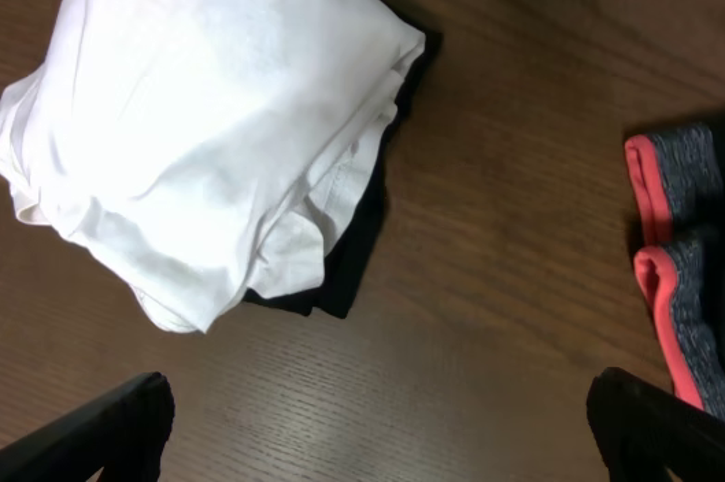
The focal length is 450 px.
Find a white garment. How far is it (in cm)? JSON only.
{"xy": [178, 144], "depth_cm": 22.0}
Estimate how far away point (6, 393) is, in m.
0.304
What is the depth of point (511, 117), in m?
0.298
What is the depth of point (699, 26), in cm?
29.5
